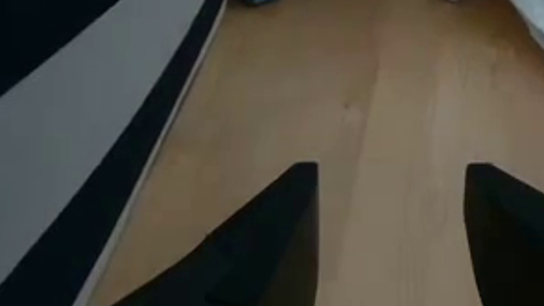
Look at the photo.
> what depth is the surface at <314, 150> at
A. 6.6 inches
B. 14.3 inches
B
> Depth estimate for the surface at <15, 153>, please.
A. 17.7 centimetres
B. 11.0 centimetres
A
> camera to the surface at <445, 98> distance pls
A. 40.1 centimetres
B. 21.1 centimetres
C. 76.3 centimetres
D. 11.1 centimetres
A
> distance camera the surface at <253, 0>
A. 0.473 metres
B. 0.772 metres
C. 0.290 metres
A
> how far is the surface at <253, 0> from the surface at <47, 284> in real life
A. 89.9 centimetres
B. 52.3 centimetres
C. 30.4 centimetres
C
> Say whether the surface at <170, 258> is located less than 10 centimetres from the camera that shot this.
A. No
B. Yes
A
